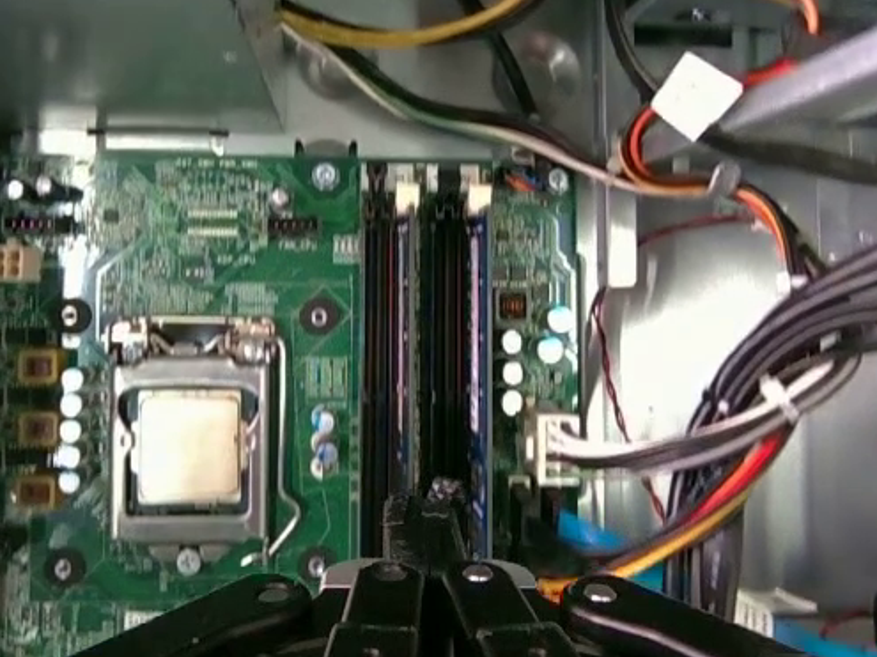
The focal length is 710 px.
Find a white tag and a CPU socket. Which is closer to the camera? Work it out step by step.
White tag: at (695, 94), depth: about 15.0 cm
CPU socket: at (195, 378), depth: about 20.7 cm
Comparison: 15.0 < 20.7
Answer: white tag
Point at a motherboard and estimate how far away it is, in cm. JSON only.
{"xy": [124, 383], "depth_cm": 20.6}
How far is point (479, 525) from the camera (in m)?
0.199
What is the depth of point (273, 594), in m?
0.099
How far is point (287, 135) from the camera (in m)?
0.228
